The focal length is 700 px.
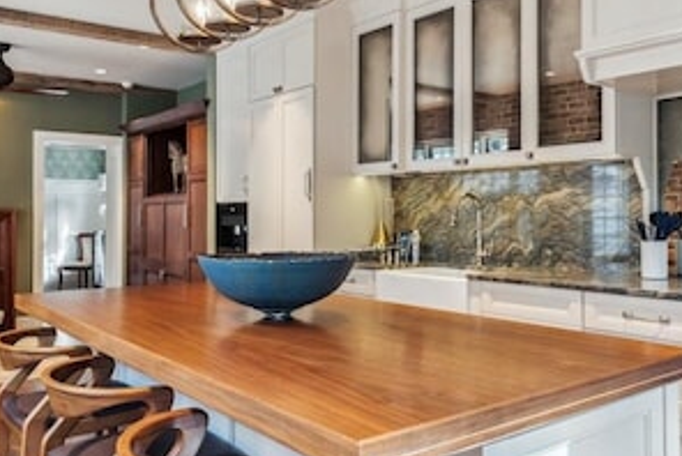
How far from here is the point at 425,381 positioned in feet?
4.07

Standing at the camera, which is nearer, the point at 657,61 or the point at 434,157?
the point at 657,61

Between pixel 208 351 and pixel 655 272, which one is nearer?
pixel 208 351

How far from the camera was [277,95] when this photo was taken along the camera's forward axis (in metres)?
4.76

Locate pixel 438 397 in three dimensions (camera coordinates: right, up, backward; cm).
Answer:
(16, -27, -113)

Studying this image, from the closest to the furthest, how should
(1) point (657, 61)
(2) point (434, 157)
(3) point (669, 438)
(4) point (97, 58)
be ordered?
(3) point (669, 438) < (1) point (657, 61) < (2) point (434, 157) < (4) point (97, 58)

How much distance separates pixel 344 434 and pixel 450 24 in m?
3.36

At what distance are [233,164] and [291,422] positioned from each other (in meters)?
4.33

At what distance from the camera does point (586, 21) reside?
282 centimetres

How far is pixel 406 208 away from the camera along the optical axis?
4.65 metres

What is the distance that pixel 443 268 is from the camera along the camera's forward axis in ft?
12.7

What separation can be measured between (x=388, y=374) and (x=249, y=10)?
1.43 m

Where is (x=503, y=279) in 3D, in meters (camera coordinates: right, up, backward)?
(0.76, -0.24, -3.20)

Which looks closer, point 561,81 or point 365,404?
point 365,404

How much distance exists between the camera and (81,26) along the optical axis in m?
5.29

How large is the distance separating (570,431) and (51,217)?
28.7 feet

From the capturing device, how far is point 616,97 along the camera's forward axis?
10.0 feet

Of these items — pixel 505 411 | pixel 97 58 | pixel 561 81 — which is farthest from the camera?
pixel 97 58

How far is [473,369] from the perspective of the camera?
52.1 inches

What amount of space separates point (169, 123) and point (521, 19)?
4.06 metres

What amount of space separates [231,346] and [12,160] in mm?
6620

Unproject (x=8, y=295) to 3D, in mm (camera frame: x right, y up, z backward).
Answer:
(-3275, -666, -7290)

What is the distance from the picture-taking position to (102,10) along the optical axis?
497 centimetres
